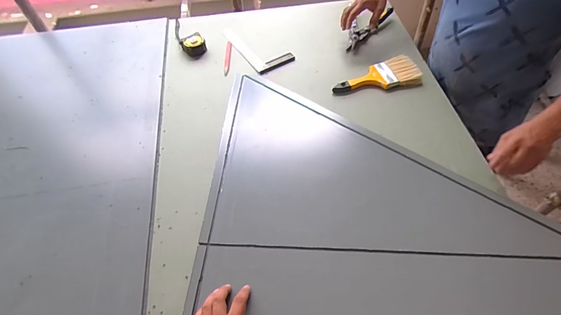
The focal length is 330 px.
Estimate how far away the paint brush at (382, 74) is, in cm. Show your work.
Opposite edges: (332, 88), (422, 74)
Physical span parallel to the image plane ≈ 25.4 cm
Span in pixels = √((422 - 332)² + (88 - 74)²) = 91 px
Distance = focal length · physical span / span in pixels = 330 · 25.4 / 91 = 92.1 cm
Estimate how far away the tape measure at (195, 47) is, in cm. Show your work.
Opposite edges: (183, 51), (205, 41)
Physical span parallel to the image plane ≈ 7.3 cm
Span in pixels = √((205 - 183)² + (51 - 41)²) = 24 px
Distance = focal length · physical span / span in pixels = 330 · 7.3 / 24 = 100.4 cm
